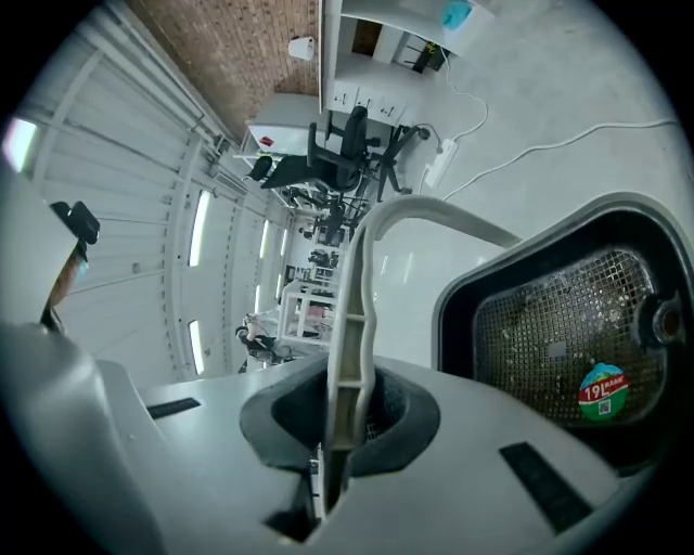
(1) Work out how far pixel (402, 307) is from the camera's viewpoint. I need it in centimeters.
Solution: 78.0
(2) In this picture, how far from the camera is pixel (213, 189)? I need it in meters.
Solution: 2.307
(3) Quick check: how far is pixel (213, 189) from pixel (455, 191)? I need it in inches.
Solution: 142.0
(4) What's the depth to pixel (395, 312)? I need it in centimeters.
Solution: 84.4
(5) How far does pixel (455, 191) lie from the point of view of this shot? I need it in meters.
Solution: 0.492
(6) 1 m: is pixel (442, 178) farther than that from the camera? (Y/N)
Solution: N.
